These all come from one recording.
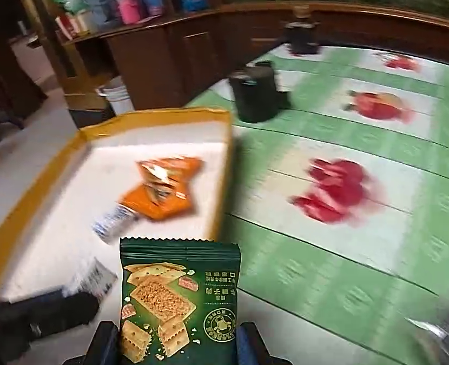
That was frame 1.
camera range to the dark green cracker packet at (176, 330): 0.111 m
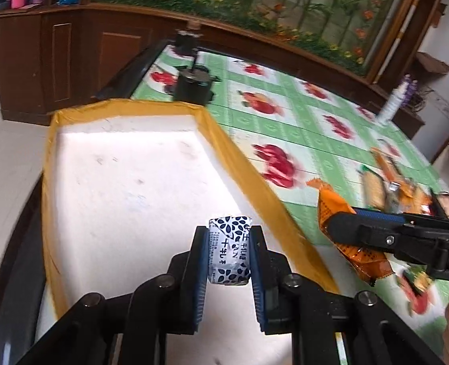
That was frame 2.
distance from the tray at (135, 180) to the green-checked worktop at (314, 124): 0.400 m
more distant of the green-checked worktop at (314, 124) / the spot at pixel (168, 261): The green-checked worktop at (314, 124)
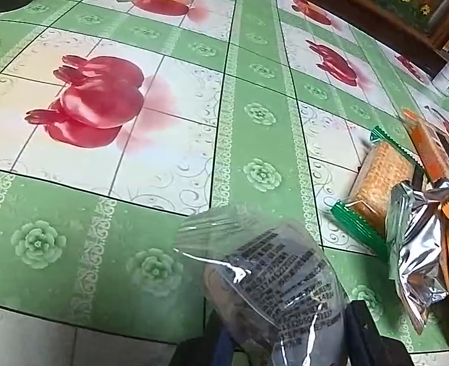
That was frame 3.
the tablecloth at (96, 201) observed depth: 0.145 m
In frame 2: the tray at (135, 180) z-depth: 0.238 m
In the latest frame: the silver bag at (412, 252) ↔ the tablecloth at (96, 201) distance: 0.143 m
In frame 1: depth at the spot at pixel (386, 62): 0.523 m
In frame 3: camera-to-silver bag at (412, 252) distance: 0.138 m
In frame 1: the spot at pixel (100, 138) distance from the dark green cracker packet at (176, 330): 0.321 m
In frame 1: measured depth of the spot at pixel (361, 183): 0.289 m
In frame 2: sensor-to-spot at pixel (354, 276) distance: 0.244 m
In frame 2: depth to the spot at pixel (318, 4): 1.085 m
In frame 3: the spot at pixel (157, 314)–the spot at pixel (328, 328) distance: 0.063 m
